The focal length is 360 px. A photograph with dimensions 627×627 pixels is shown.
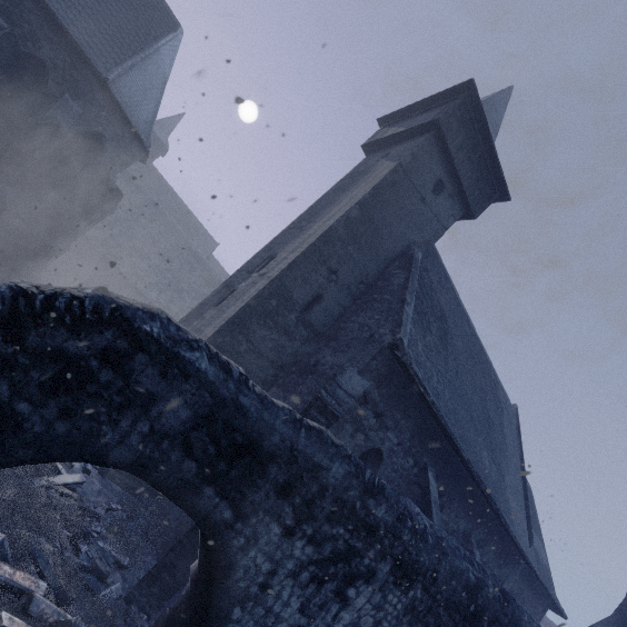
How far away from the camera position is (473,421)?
1301cm

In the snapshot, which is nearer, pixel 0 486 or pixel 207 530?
pixel 207 530

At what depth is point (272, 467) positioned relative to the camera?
11.3 feet

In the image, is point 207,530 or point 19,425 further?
point 207,530

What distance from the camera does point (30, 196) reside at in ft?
41.1

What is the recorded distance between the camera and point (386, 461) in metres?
9.78

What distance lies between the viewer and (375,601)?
4322mm

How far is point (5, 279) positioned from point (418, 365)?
47.0ft

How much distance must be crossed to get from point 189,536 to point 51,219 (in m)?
12.6

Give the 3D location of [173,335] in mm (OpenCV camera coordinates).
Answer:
(-1227, 193, 3064)

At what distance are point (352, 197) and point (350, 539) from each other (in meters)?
9.61

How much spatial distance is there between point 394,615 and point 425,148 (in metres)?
11.9

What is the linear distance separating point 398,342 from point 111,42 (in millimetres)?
14083

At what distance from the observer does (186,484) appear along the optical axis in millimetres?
3092

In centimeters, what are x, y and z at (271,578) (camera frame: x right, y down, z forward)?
(-44, 276, 361)

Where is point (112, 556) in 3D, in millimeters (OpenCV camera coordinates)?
(-3693, 4472, 6254)

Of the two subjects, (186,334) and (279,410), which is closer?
(186,334)

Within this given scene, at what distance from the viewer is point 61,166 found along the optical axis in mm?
12860

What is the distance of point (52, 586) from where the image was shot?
474 centimetres

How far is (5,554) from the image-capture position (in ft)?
14.4

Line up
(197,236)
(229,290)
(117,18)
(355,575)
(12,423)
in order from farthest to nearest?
(197,236) > (117,18) > (229,290) > (355,575) > (12,423)

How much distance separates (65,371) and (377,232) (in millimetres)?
9992

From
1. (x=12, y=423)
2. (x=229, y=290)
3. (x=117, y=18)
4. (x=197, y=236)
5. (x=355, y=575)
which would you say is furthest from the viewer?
(x=197, y=236)
